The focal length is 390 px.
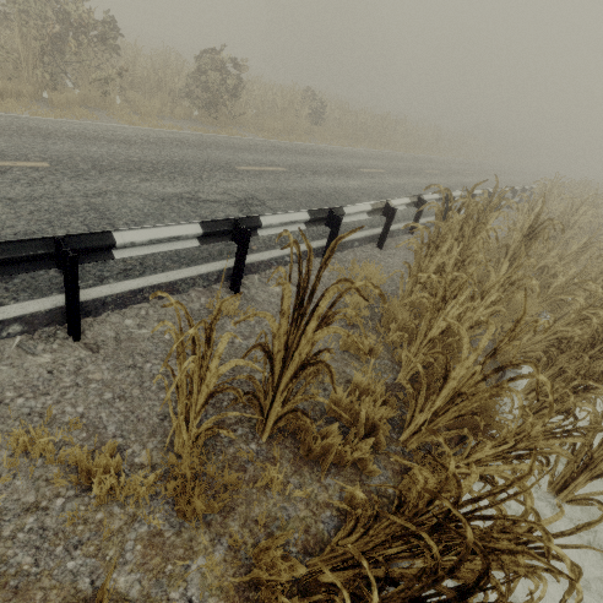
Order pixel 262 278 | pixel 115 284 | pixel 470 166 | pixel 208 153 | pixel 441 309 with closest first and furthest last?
pixel 441 309
pixel 115 284
pixel 262 278
pixel 208 153
pixel 470 166

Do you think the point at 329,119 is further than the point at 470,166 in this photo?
No

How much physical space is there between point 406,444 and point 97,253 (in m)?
3.51

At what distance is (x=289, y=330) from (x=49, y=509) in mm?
1904

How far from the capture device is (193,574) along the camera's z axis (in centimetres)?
240

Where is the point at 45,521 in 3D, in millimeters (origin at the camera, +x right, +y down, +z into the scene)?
(-1575, 1365, 2471)

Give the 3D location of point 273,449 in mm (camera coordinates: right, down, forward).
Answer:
(-225, 1246, 3279)

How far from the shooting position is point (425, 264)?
17.9 ft

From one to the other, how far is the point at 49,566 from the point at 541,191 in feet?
55.2

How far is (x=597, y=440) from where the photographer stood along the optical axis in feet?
17.5

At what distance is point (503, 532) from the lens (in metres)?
1.98

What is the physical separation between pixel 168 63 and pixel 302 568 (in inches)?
881

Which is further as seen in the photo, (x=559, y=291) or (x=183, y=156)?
(x=183, y=156)

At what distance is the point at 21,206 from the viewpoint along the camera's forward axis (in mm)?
5333

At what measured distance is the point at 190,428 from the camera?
282 cm

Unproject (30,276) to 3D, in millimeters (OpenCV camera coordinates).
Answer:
(-2803, -254, 4233)

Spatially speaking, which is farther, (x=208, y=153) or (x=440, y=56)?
(x=440, y=56)

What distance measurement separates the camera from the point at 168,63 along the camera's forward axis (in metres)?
19.4

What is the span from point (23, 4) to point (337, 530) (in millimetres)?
15212

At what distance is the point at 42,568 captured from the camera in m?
2.26

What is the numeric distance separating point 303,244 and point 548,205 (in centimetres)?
1058

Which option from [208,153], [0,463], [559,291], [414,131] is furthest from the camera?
[414,131]
